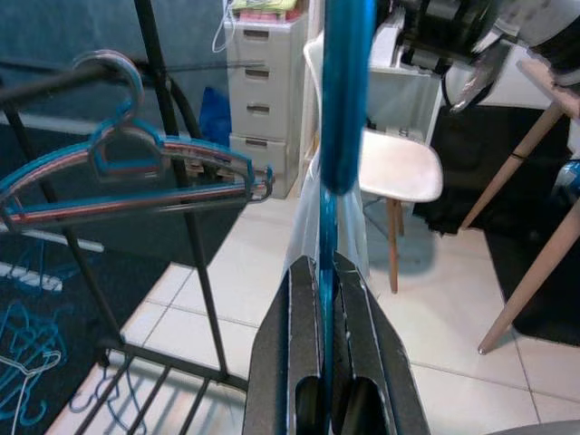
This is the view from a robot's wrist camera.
1. What distance is the spot at pixel column 124, row 323 from the camera at?
Around 1.143 m.
2. Given the spot at pixel column 118, row 399 and the spot at pixel column 358, row 373, return the one closer to the camera.
The spot at pixel column 358, row 373, by the look of it.
3. Judging by depth only, is the spot at pixel column 236, row 372 nearer to the viewer than the spot at pixel column 542, row 41?
No.
4. Range to the spot at pixel column 54, row 343?
Maybe 1.059 m.
5. Could you estimate how far the spot at pixel column 538, row 279 is from the camera?
Its depth is about 0.960 m.
